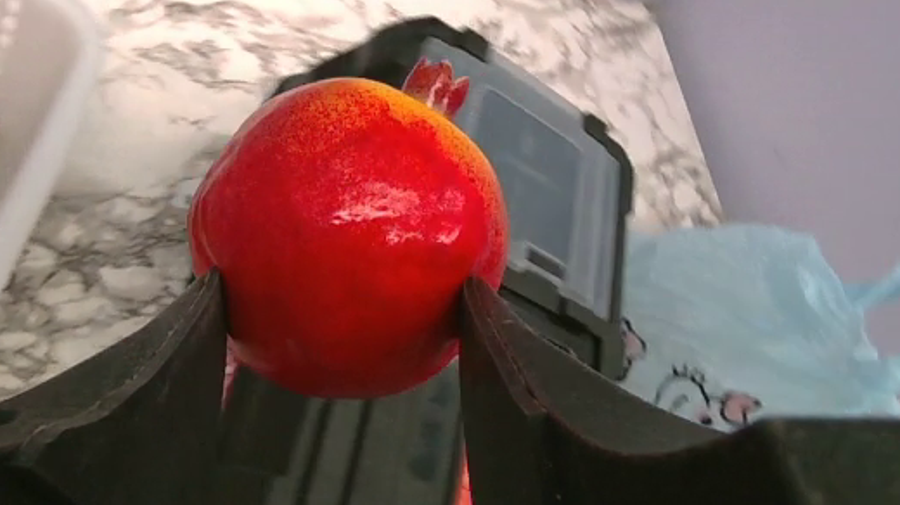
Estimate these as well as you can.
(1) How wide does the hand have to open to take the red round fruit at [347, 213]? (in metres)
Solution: Approximately 0.062m
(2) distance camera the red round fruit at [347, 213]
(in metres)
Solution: Approximately 0.128m
